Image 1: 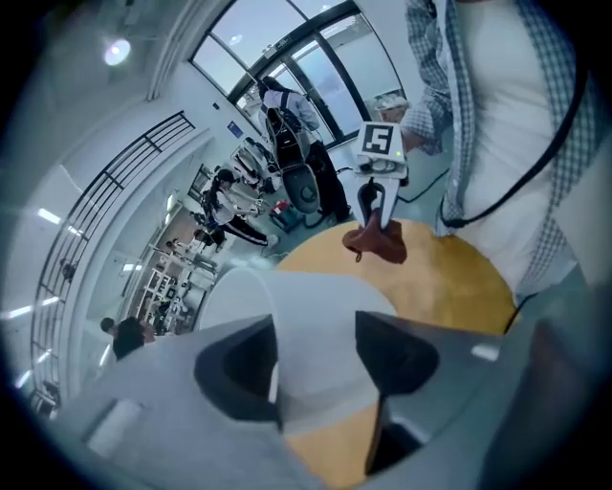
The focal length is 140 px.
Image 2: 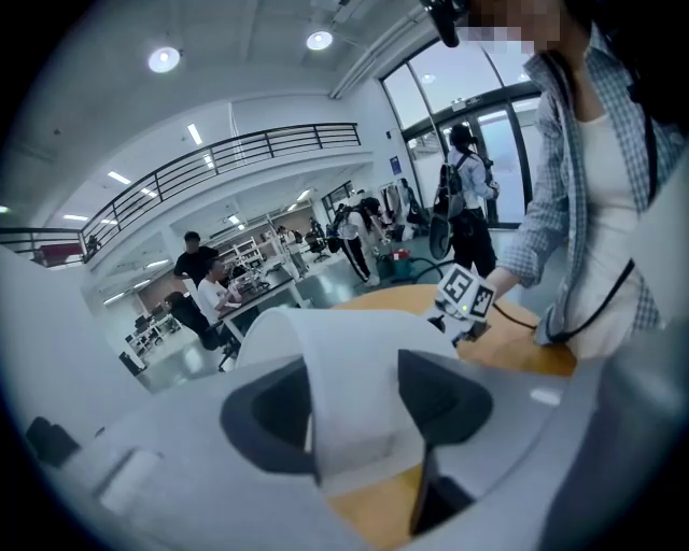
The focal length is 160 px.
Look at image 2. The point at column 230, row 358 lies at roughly 175 cm from the camera.
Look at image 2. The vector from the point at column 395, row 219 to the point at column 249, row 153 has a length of 368 cm.
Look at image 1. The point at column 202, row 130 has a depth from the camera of 258 cm.
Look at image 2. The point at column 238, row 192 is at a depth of 253 cm.
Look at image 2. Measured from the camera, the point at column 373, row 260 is 216 cm away.
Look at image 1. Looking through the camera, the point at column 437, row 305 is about 27 cm away.
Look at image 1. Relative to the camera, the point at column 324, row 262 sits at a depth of 56 cm.
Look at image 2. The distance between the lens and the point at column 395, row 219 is 393 cm.
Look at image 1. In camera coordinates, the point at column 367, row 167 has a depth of 23 cm.
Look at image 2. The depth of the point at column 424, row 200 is 358 cm.
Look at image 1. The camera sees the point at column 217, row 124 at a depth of 257 cm.
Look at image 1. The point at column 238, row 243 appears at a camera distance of 333 cm.
